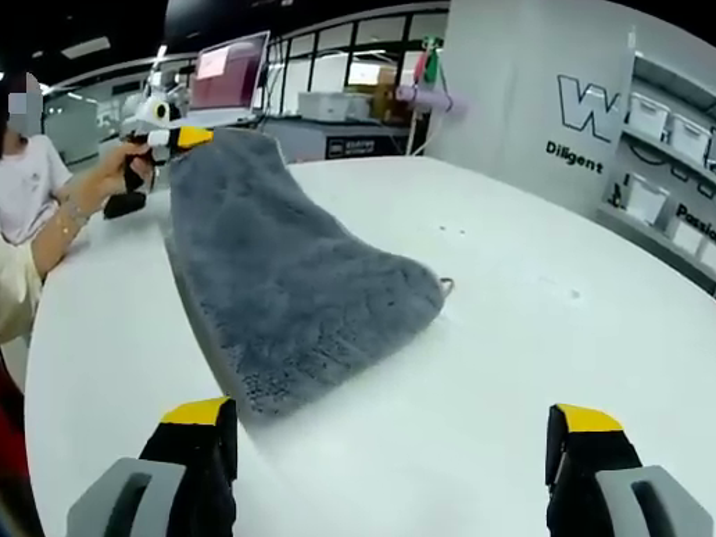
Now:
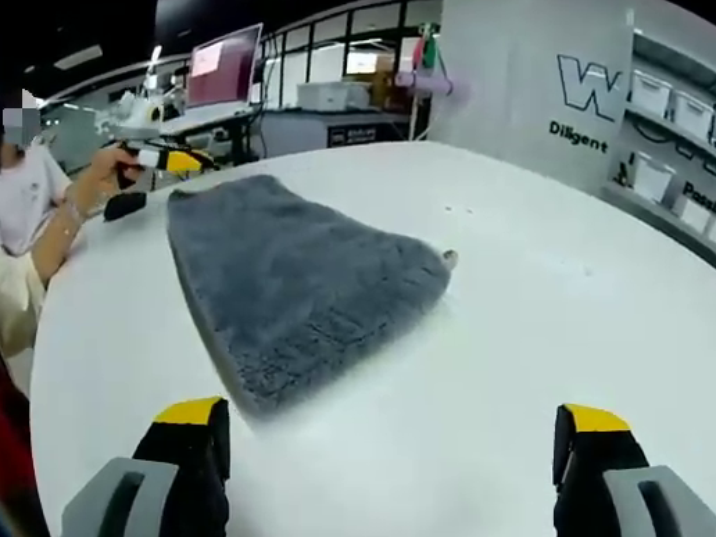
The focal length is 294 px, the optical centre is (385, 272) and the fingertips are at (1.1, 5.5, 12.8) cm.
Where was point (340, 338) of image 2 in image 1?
[346, 362]
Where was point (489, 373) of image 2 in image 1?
[481, 396]
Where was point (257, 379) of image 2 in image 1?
[267, 402]
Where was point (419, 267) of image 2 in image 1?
[422, 294]
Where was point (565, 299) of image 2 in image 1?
[555, 322]
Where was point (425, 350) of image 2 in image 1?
[422, 373]
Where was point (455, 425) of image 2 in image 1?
[448, 444]
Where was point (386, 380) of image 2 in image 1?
[383, 402]
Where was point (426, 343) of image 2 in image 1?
[423, 366]
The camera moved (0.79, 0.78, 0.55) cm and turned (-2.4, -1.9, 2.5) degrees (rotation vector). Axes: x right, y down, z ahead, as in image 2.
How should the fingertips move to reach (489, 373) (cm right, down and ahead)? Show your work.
In image 1: (481, 396)
Lens distortion: too large to triangulate
Depth by eye ≈ 19.3 cm
Right of the camera ≈ 7.5 cm
Down from the camera ≈ 7.3 cm
From the fingertips = (right, down, depth) - fingertips = (7.5, 7.3, 19.3) - (1.1, 5.5, 12.8) = (6.4, 1.8, 6.5) cm
Between the fingers? no
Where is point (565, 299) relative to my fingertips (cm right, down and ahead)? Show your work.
In image 1: (555, 322)
Lens distortion: too large to triangulate
Depth by eye ≈ 27.5 cm
Right of the camera ≈ 19.5 cm
Down from the camera ≈ 2.9 cm
From the fingertips = (right, down, depth) - fingertips = (19.5, 2.9, 27.5) - (1.1, 5.5, 12.8) = (18.4, -2.6, 14.7) cm
Between the fingers? no
